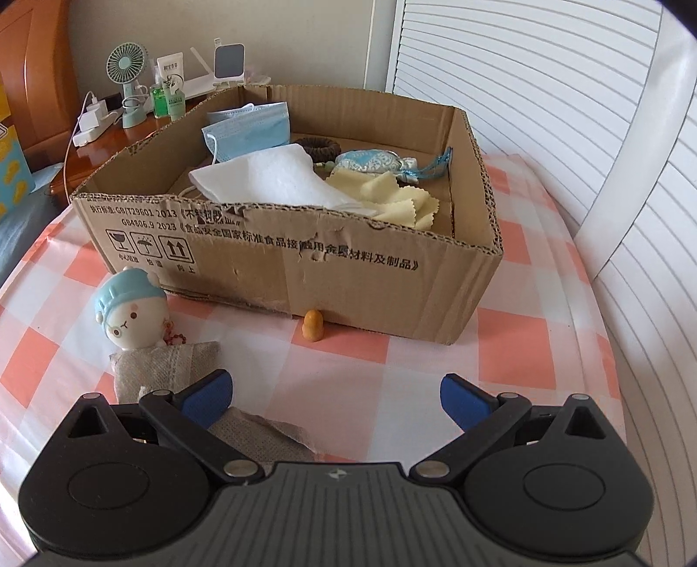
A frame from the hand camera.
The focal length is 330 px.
From this vantage point, how far off is the point at <204, 343>? Tell me briefly. Answer: Its depth is about 169 millimetres.
camera to the point at <136, 306> distance pls
Tell me briefly. Answer: 149 millimetres or so.
Roughly how far is the point at <106, 122> from the point at <329, 366> in the actual scene? Tell me briefly. Answer: Around 798 millimetres, point to point.
what's the real distance the point at <346, 495> to the point at <431, 121>
Tell me briefly. Answer: Roughly 345 millimetres.
What's the z-distance of the point at <346, 495> from the camera? Tell me briefly. Answer: It's about 54 millimetres away.
So which is further, the point at <306, 180> or the point at <329, 366>? Tell me briefly. Answer: The point at <306, 180> is the more distant one.
what is distance of the point at <431, 121> to the camera
Tell me briefly. Answer: 298 millimetres from the camera.
What's the camera's distance to the point at <106, 122>? Tell me briefly. Answer: The point at <106, 122> sits about 536 millimetres away.
